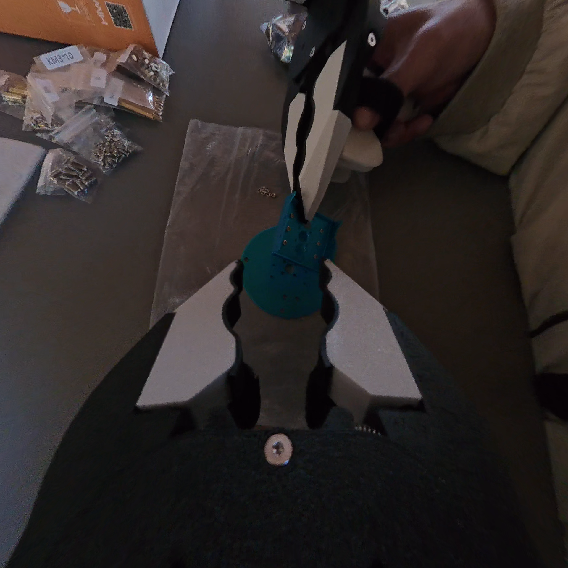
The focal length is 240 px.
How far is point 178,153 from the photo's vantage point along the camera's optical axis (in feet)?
0.70

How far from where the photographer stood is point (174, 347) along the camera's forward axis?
0.255 ft

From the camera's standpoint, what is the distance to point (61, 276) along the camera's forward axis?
6.70 inches

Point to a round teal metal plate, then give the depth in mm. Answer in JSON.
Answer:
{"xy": [270, 292], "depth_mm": 188}

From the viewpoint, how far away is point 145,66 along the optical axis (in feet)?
0.73

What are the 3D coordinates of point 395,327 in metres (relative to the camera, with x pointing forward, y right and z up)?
(0.086, 0.040, -0.016)

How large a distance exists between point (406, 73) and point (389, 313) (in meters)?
0.17

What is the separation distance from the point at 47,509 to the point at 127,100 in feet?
0.91

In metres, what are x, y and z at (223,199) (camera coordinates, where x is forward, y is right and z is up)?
(0.208, -0.053, 0.074)

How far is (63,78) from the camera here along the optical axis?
19.8 cm

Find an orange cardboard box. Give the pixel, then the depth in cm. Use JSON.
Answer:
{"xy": [77, 21], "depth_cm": 21.3}

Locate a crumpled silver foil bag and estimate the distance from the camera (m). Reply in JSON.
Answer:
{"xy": [282, 33], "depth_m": 0.252}

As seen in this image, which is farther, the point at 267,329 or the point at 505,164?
the point at 505,164

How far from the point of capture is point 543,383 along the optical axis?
19.3 cm

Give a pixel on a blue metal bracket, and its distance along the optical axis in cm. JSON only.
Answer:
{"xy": [304, 243], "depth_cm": 17.0}

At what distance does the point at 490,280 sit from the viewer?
0.22 metres

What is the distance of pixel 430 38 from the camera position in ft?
0.50

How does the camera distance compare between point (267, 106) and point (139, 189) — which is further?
point (267, 106)

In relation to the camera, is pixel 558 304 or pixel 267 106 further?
pixel 267 106

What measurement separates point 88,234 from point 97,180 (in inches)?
1.92

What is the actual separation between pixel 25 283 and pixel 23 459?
10.9 cm

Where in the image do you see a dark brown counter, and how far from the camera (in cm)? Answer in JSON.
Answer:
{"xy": [92, 276], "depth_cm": 17.3}
